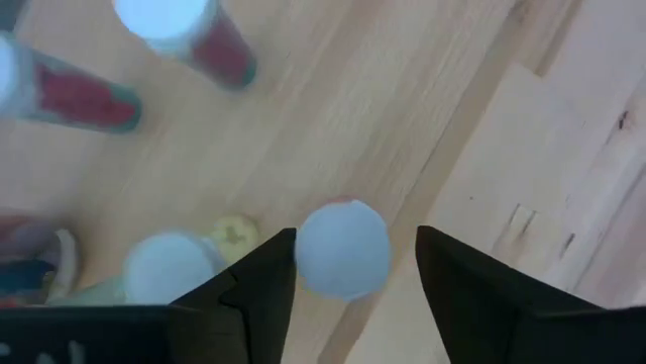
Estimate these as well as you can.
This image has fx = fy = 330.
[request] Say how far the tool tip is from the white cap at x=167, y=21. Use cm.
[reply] ~8.6 cm.
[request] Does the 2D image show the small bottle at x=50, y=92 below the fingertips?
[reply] No.
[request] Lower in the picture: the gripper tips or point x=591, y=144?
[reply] The gripper tips.
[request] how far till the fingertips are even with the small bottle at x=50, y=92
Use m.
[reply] ~0.010 m.
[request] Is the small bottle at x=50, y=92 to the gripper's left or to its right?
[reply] Left.
